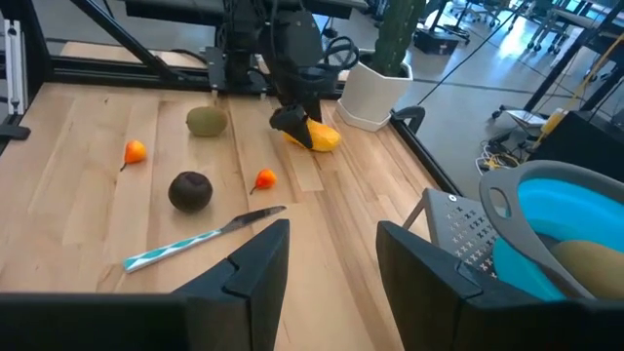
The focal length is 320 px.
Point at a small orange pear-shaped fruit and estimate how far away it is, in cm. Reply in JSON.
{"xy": [135, 155], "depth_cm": 48.4}
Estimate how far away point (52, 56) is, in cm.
61.3
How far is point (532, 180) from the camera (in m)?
0.30
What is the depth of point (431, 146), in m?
2.44
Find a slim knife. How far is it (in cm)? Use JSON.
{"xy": [139, 261], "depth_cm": 37.2}
